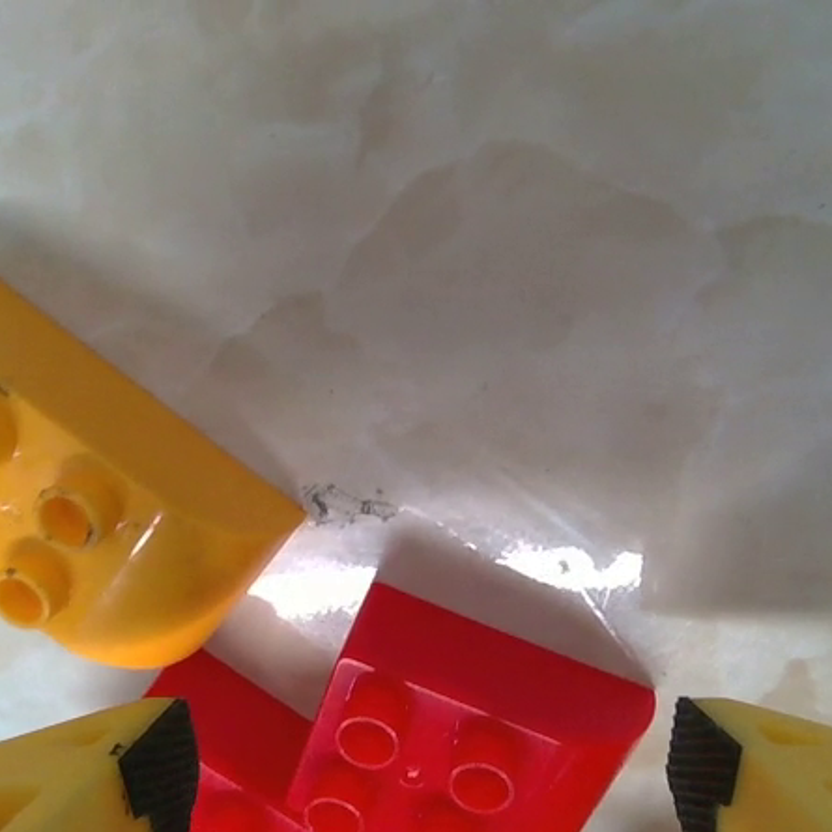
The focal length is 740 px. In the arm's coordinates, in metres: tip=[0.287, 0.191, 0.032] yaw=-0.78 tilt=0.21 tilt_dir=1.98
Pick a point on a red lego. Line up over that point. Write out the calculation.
Red lego: at (477, 739)
Spot straight below the gripper: (443, 704)
Offset right in the picture ≈ 0.005 m
Offset up in the picture ≈ -0.005 m
Picture right, in the arm's axes = (cos(yaw), sin(yaw)) = (cos(-0.78), sin(-0.78)) = (0.711, -0.703)
Picture up, in the arm's axes = (-sin(yaw), cos(yaw)) = (0.703, 0.711)
Move = offset right · picture right + offset up · picture up = 0.005 · (0.711, -0.703) + (-0.005) · (0.703, 0.711) = (0.000, -0.007) m
Target = tip + move = (0.287, 0.191) + (0.000, -0.007) = (0.287, 0.184) m
Length of the move = √(0.000² + (-0.007)²) = 0.007 m
Lined up to begin with (within 0.02 m)? 0.007 < 0.02, so yes
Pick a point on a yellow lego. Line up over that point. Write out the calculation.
Yellow lego: at (57, 477)
Spot straight below the gripper: (443, 704)
Offset right in the picture ≈ -0.051 m
Offset up in the picture ≈ 0.030 m
Picture right, in the arm's axes = (cos(yaw), sin(yaw)) = (cos(-0.78), sin(-0.78)) = (0.711, -0.703)
Picture up, in the arm's axes = (-sin(yaw), cos(yaw)) = (0.703, 0.711)
Move = offset right · picture right + offset up · picture up = -0.051 · (0.711, -0.703) + 0.030 · (0.703, 0.711) = (-0.015, 0.057) m
Target = tip + move = (0.287, 0.191) + (-0.015, 0.057) = (0.272, 0.248) m
Length of the move = √((-0.015)² + 0.057²) = 0.059 m
Lined up to begin with (within 0.02 m)? 0.059 ≥ 0.02, so no
